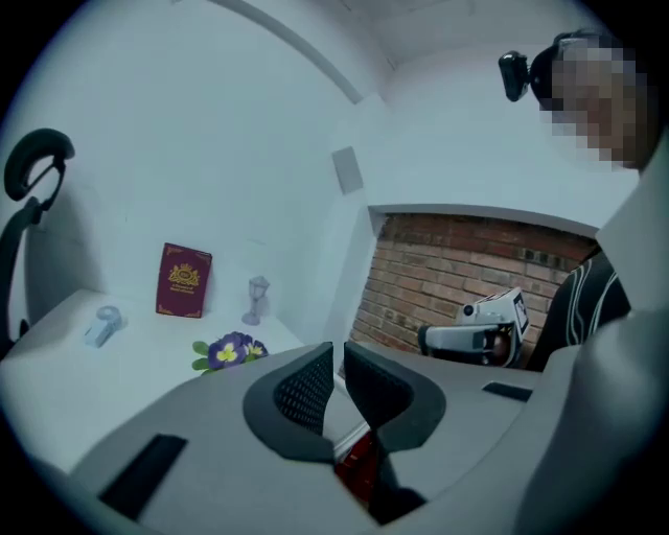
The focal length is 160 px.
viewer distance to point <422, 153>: 601mm
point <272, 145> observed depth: 520mm
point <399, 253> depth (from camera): 764mm
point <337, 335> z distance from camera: 800mm
